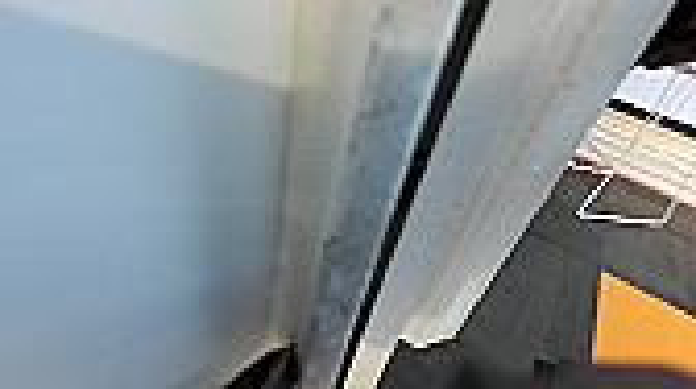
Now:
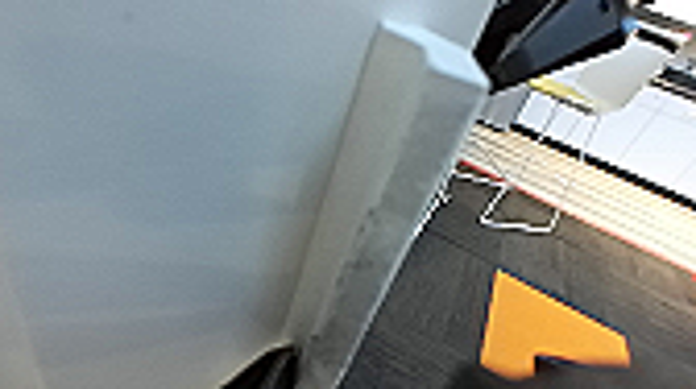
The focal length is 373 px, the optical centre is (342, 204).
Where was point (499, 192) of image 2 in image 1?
[602, 181]
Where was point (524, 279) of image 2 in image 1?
[634, 282]
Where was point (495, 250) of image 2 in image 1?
[597, 248]
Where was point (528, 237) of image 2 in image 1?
[637, 233]
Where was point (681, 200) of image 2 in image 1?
out of view
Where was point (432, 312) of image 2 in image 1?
[528, 320]
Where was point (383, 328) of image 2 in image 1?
[477, 339]
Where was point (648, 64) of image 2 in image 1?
out of view
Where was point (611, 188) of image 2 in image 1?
out of view
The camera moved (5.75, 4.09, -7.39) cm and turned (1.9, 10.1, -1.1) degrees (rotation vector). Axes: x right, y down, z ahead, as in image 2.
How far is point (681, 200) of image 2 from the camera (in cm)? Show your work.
Same point in image 1: out of view, so can't triangulate
Estimated depth ~ 308.2 cm
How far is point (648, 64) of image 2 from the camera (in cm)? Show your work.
Same point in image 1: out of view, so can't triangulate
Estimated depth ~ 166.1 cm
